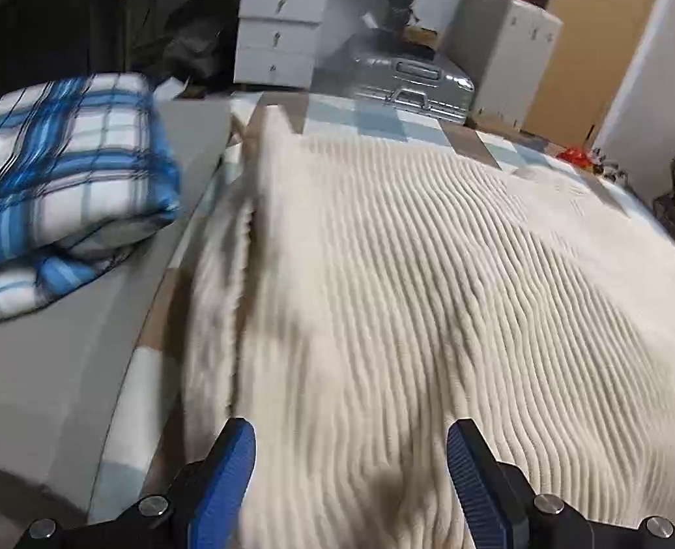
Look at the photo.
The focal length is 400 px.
What's the camera depth reading for pixel (391, 294)?
15.2 cm.
Does the camera see pixel (439, 21) at a greater distance than pixel (511, 546)?
Yes.
How far is pixel (633, 163) away from pixel (439, 21)?
116.3 cm.
Taking pixel (302, 373) as the reference, how far behind it is pixel (633, 163) in depth?
145.8 cm.
